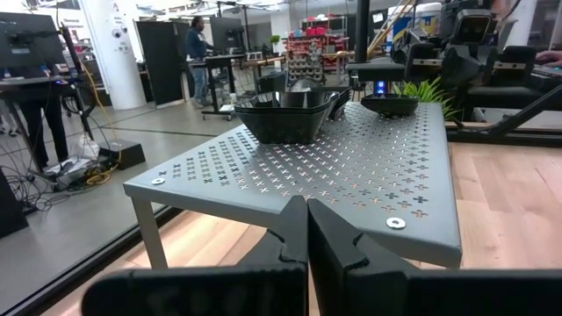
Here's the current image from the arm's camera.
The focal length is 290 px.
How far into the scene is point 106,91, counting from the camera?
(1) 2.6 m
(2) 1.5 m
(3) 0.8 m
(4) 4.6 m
4
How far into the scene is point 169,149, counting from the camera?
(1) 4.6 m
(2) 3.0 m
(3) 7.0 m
2
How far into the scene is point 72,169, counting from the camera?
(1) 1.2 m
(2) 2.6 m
2
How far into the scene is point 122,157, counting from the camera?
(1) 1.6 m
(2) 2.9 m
2
